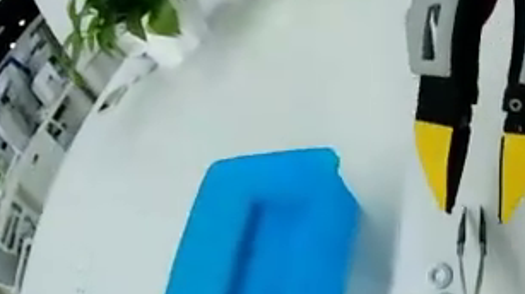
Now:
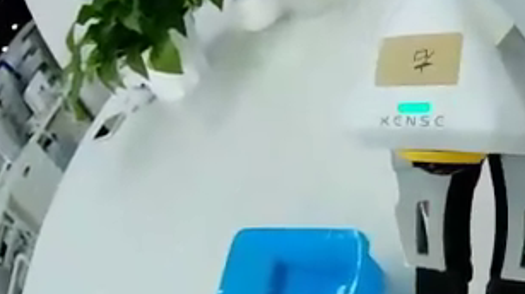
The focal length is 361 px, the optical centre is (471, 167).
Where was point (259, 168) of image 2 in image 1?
[247, 115]
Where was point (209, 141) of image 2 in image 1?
[203, 96]
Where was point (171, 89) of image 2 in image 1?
[171, 55]
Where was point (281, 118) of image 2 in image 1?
[273, 68]
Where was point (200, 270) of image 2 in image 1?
[182, 219]
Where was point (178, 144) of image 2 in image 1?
[173, 103]
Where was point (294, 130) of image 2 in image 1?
[285, 77]
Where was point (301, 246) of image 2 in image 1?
[276, 179]
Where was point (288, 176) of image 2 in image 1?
[274, 120]
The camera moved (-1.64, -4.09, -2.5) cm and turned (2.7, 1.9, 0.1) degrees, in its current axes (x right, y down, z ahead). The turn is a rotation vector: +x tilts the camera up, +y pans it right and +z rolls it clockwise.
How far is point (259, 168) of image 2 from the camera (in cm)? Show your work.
Match in image 1: (247, 115)
Lens distortion: too large to triangulate
Depth ≈ 35.3 cm
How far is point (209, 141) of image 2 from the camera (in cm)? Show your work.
Match in image 1: (203, 96)
Lens distortion: too large to triangulate
Depth ≈ 40.0 cm
